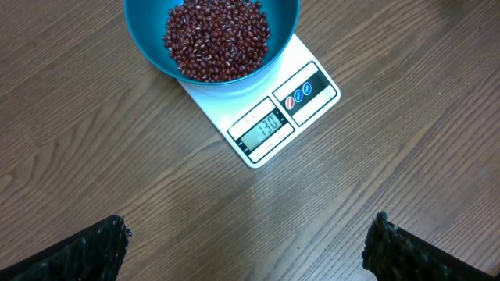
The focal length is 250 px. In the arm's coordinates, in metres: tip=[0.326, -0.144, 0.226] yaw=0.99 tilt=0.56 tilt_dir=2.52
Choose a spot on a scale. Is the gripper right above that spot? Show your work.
Scale: pixel (217, 110)
Where the gripper would land: (245, 186)
Error right in the image ~ -0.036 m
Error up in the image ~ 0.093 m
Image right, in the arm's axes = (cos(yaw), sin(yaw)) = (cos(0.99), sin(0.99)) = (0.549, 0.836)
Image up, in the arm's axes = (-sin(yaw), cos(yaw)) = (-0.836, 0.549)
Move = error right * image right + error up * image up = -0.036 * (0.549, 0.836) + 0.093 * (-0.836, 0.549) = (-0.098, 0.021) m
Target = tip + move = (0.326, -0.144) + (-0.098, 0.021) = (0.228, -0.123) m
Distance to move = sqrt((-0.098)**2 + 0.021**2) = 0.100 m
Lined up (within 0.02 m)? 0.100 >= 0.02, so no
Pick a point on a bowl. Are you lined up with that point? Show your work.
Bowl: pixel (285, 32)
Where the gripper would land: (245, 186)
Error right in the image ~ 0.038 m
Error up in the image ~ 0.164 m
Image right, in the arm's axes = (cos(yaw), sin(yaw)) = (cos(0.99), sin(0.99)) = (0.549, 0.836)
Image up, in the arm's axes = (-sin(yaw), cos(yaw)) = (-0.836, 0.549)
Move = error right * image right + error up * image up = 0.038 * (0.549, 0.836) + 0.164 * (-0.836, 0.549) = (-0.116, 0.122) m
Target = tip + move = (0.326, -0.144) + (-0.116, 0.122) = (0.210, -0.022) m
Distance to move = sqrt((-0.116)**2 + 0.122**2) = 0.168 m
Lined up (within 0.02 m)? 0.168 >= 0.02, so no
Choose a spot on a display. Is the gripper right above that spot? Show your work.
Display: pixel (266, 126)
Where the gripper would land: (245, 186)
Error right in the image ~ 0.024 m
Error up in the image ~ 0.075 m
Image right, in the arm's axes = (cos(yaw), sin(yaw)) = (cos(0.99), sin(0.99)) = (0.549, 0.836)
Image up, in the arm's axes = (-sin(yaw), cos(yaw)) = (-0.836, 0.549)
Move = error right * image right + error up * image up = 0.024 * (0.549, 0.836) + 0.075 * (-0.836, 0.549) = (-0.050, 0.061) m
Target = tip + move = (0.326, -0.144) + (-0.050, 0.061) = (0.276, -0.083) m
Distance to move = sqrt((-0.050)**2 + 0.061**2) = 0.079 m
Lined up (within 0.02 m)? 0.079 >= 0.02, so no
